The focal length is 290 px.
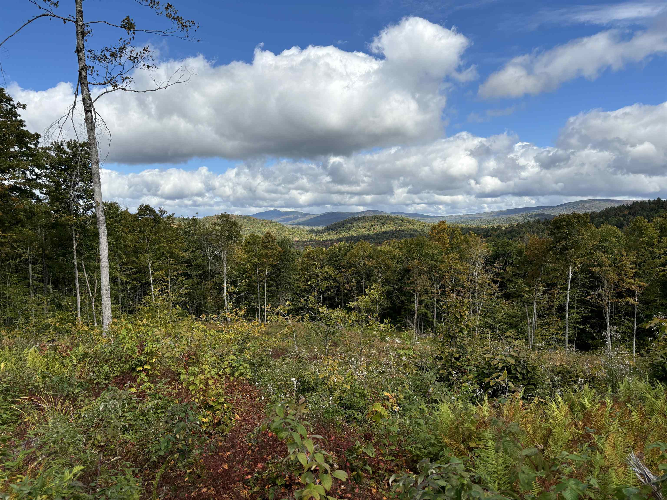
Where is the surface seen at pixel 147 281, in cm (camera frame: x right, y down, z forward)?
(-2071, 347, 3241)

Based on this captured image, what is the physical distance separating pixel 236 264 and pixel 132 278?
11348 millimetres

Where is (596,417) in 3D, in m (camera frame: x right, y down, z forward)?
(3.03, 1.93, 3.35)

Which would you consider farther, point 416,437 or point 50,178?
point 50,178

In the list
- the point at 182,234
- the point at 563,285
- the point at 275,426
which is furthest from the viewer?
the point at 182,234

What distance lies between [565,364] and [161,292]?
3335 centimetres

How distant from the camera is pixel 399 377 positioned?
645cm

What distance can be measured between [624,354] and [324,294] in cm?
3797

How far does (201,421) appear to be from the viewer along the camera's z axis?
387 cm

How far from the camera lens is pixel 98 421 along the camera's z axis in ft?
11.7

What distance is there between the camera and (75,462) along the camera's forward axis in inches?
120

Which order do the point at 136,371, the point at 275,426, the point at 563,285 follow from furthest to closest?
the point at 563,285, the point at 136,371, the point at 275,426

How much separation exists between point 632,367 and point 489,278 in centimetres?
2378

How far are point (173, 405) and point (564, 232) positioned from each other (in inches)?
1035

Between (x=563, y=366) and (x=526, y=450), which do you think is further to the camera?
(x=563, y=366)

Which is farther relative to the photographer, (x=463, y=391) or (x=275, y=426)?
(x=463, y=391)

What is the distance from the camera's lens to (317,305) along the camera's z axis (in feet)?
25.6

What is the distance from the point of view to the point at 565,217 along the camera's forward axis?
21.6 meters

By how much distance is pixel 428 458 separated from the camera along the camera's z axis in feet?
9.44

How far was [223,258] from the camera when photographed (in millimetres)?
30406

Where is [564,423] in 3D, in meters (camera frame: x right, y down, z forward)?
(2.37, 1.78, 2.98)

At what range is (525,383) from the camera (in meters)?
6.04

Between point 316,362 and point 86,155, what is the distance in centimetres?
993
